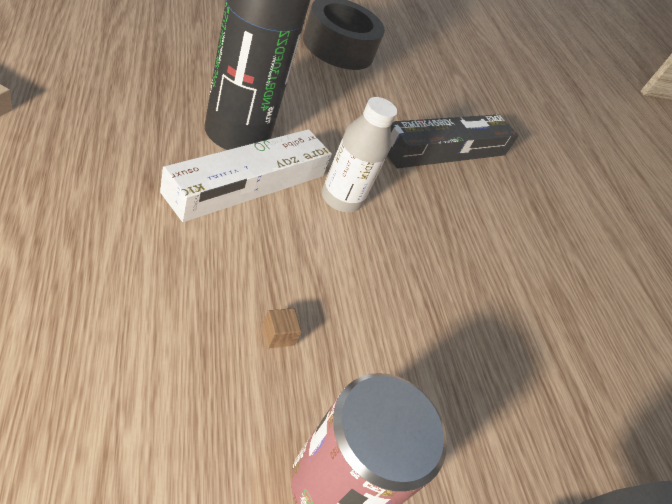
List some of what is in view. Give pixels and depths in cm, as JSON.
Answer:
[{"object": "cube", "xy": [281, 328], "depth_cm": 45.8}, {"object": "bottle", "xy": [360, 156], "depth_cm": 55.0}, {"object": "box", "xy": [242, 174], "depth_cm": 54.3}, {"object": "can", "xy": [371, 446], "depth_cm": 32.2}]

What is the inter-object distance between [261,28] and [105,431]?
0.361m

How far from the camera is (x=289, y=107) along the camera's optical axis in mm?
699

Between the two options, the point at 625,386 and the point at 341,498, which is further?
the point at 625,386

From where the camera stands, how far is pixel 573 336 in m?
0.594

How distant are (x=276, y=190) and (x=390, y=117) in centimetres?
14.6

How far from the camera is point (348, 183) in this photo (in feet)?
1.892

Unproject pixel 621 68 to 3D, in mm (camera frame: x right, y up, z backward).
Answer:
(589, 379, -1146)

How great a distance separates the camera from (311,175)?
24.23 inches

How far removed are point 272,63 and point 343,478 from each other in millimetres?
384

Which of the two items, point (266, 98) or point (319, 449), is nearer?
point (319, 449)

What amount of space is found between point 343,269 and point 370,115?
151mm

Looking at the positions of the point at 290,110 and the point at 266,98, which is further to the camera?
the point at 290,110

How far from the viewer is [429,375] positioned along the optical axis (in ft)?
1.652

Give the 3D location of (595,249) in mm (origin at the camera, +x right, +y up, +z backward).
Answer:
(331, 3, -709)

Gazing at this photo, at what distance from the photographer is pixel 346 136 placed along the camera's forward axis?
553 millimetres

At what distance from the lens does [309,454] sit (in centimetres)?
36.6

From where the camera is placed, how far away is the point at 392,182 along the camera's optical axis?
66.7 cm
